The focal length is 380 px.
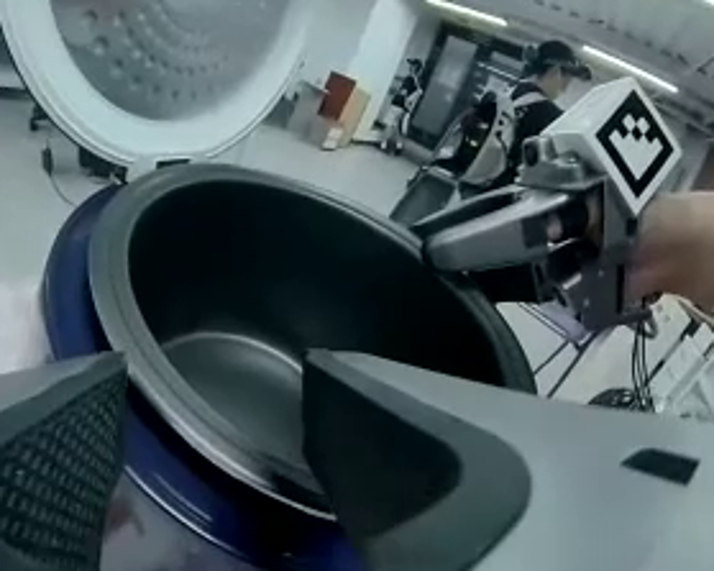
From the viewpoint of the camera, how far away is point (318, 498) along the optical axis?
109 millimetres

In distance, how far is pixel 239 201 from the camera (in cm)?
24.8

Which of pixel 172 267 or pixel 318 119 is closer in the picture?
pixel 172 267

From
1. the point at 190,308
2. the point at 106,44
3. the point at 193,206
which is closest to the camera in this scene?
the point at 106,44

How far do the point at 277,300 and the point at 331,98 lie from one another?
4.67 m

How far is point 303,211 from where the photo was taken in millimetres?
281

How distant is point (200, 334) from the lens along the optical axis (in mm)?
273

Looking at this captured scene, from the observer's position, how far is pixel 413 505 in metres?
0.08

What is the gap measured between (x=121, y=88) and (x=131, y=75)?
0.01 metres

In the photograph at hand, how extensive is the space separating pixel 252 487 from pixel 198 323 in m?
0.19

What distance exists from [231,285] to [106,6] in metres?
0.20

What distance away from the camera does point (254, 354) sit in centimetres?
28.8

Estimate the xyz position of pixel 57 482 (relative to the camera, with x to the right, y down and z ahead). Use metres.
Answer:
(-0.055, 0.045, 0.063)

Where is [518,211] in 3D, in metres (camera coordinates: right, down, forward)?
(0.108, -0.044, 0.265)

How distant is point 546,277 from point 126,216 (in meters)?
0.28

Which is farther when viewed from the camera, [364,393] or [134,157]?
[134,157]

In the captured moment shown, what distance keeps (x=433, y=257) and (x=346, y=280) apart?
6.9 cm

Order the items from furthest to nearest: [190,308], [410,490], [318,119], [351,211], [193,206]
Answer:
[318,119]
[351,211]
[190,308]
[193,206]
[410,490]

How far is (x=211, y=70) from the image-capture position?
0.738 feet

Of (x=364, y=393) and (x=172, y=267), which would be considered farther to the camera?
(x=172, y=267)

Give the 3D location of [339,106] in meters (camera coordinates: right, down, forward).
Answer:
(-0.119, -2.103, 4.387)

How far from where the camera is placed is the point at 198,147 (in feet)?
0.79

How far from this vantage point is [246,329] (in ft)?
0.97
